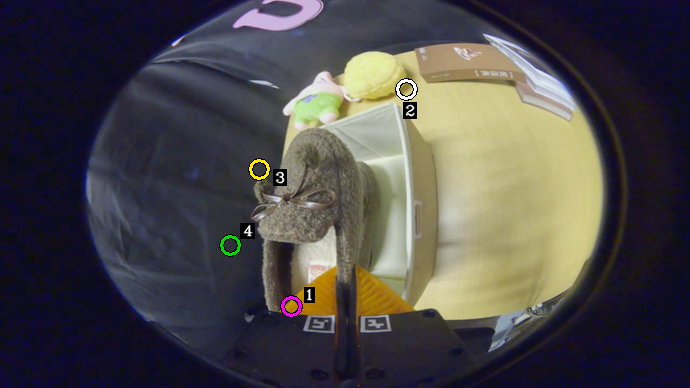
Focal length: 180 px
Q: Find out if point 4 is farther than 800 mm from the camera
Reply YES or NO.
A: NO
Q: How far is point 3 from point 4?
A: 390 mm
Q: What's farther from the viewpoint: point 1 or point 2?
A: Point 2
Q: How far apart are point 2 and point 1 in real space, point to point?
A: 500 mm
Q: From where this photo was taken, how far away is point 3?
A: 698 mm
